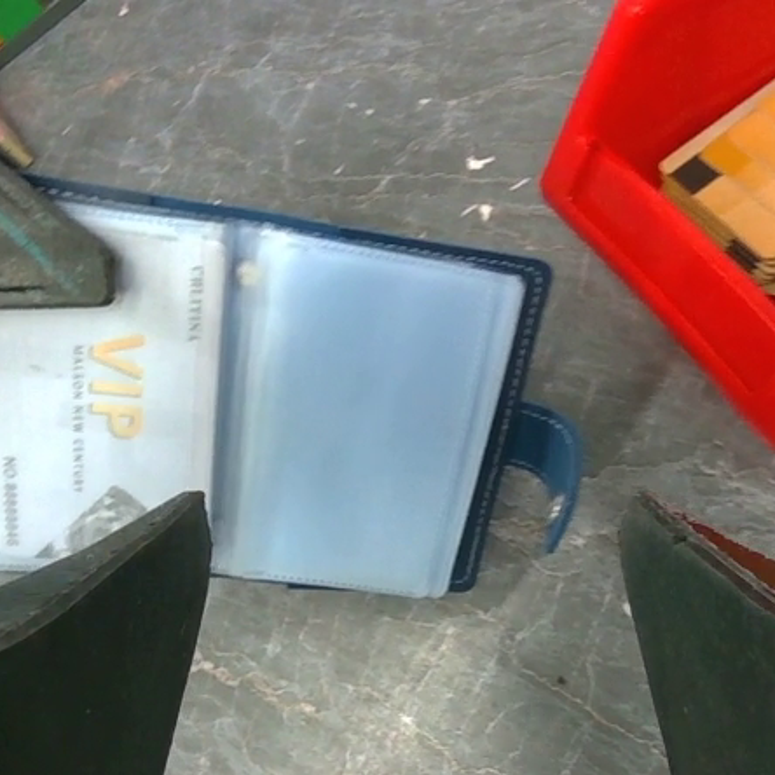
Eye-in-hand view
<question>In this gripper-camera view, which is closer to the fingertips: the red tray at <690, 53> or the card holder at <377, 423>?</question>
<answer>the card holder</answer>
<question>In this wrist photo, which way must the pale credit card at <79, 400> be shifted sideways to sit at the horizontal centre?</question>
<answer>right</answer>
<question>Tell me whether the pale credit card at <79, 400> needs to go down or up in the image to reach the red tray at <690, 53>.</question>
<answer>up</answer>
